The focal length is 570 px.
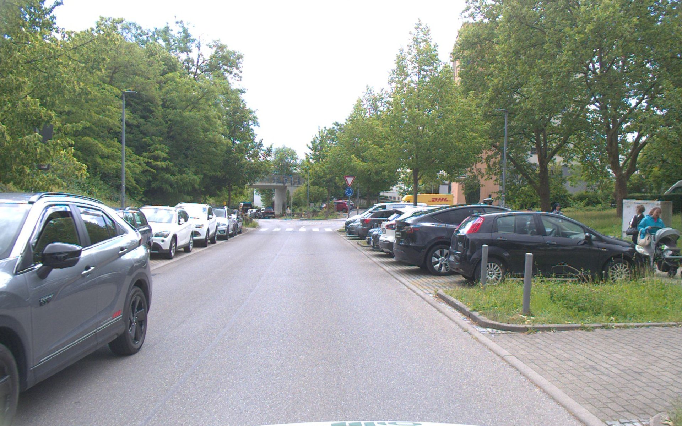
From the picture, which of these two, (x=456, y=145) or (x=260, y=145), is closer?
(x=456, y=145)

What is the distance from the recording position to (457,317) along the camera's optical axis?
8.13 meters

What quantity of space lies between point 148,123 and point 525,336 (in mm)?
36290

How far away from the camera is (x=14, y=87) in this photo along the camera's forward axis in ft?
27.4

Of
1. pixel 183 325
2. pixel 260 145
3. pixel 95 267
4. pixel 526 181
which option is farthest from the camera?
pixel 526 181

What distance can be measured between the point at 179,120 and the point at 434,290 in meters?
27.0

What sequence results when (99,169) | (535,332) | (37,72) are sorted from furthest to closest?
(99,169) > (37,72) > (535,332)

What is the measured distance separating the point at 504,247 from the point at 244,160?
93.3 ft

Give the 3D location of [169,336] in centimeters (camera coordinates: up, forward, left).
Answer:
(-148, 703, 217)

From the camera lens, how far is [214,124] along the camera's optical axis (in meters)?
37.3

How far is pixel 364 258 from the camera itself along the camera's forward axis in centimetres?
1874

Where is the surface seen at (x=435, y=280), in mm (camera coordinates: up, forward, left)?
(-1465, 12439, -1925)

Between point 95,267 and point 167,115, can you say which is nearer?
point 95,267

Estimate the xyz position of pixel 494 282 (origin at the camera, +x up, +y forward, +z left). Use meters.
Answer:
(-1.10, 9.06, -2.34)

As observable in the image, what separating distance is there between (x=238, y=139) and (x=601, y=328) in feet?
114

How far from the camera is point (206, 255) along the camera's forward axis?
20.1 meters

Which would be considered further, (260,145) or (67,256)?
(260,145)

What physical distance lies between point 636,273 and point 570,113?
28.3 m

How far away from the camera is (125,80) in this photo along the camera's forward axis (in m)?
34.6

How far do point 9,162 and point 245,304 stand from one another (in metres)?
4.13

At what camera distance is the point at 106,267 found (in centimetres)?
524

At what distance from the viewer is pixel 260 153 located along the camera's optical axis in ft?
130

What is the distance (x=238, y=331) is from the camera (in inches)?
291
